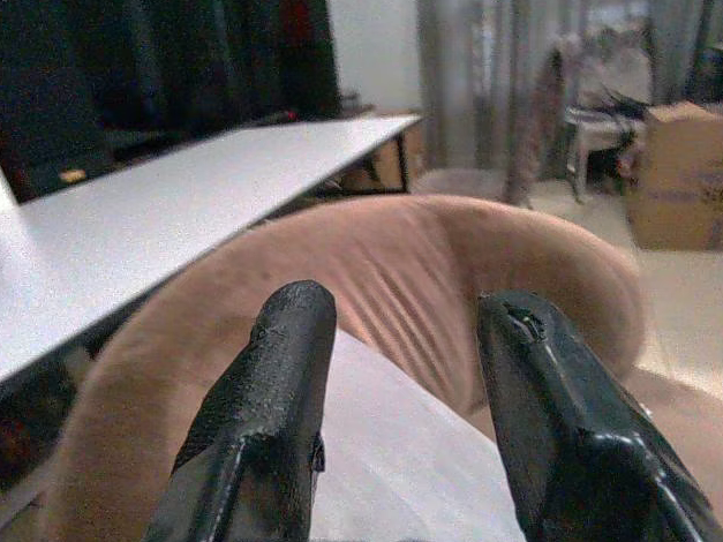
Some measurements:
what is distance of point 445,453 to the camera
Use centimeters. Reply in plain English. In this image, the depth of point 445,453 is roughly 36.2 centimeters.
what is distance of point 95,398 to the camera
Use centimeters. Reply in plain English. In this image, the depth of point 95,398 is roughly 43.5 centimeters.
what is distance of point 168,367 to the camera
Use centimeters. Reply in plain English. In this image, the depth of point 168,367 is roughly 46.8 centimeters.
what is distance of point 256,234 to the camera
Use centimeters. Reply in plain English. In this image, the depth of point 256,234 is roughly 65.3 centimeters.
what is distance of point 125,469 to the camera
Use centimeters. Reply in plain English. In this image, the depth of point 125,469 is roughly 37.6 centimeters.
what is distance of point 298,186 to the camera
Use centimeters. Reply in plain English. In this image, the depth of point 298,186 is roughly 89.6 centimeters.
